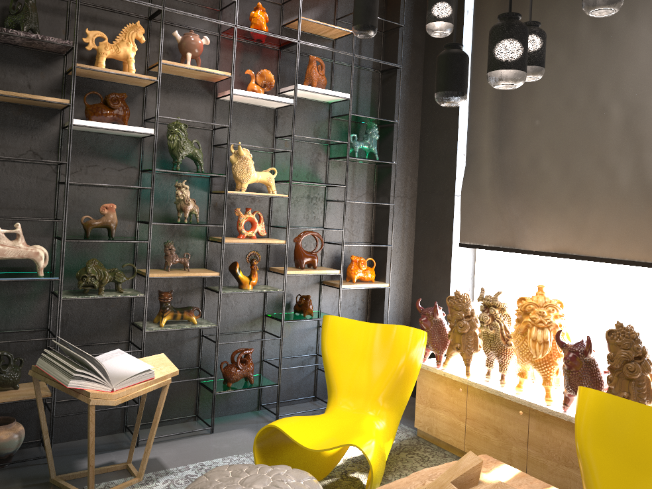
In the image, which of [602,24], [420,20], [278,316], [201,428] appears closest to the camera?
[602,24]

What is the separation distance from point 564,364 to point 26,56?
11.5 ft

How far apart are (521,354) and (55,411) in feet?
9.23

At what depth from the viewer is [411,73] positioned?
488 cm

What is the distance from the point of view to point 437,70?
2185mm

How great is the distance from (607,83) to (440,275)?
1913 mm

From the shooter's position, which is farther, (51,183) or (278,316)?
(278,316)

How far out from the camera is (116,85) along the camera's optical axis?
3.71m

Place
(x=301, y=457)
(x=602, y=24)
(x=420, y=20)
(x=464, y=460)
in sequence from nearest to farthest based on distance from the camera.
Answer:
(x=464, y=460) < (x=301, y=457) < (x=602, y=24) < (x=420, y=20)

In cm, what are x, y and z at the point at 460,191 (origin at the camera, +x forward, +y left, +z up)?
(469, -108, 43)

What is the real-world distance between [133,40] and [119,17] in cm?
25

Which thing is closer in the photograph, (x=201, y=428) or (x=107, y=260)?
(x=107, y=260)

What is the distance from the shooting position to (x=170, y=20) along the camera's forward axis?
3868 mm

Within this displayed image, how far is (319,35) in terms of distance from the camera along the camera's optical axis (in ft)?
14.9

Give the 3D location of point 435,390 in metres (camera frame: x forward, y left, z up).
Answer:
(3.98, -0.73, -0.97)

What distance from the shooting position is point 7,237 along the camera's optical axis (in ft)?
11.3

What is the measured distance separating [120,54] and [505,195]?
2.79m

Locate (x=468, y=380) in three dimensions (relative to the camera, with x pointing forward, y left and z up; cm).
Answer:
(370, -88, -83)

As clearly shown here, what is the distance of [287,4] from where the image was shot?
14.3 ft

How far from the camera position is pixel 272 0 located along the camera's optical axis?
4277mm

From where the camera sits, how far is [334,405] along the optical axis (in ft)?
11.3

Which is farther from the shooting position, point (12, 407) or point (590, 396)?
point (12, 407)

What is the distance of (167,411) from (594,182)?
320 centimetres
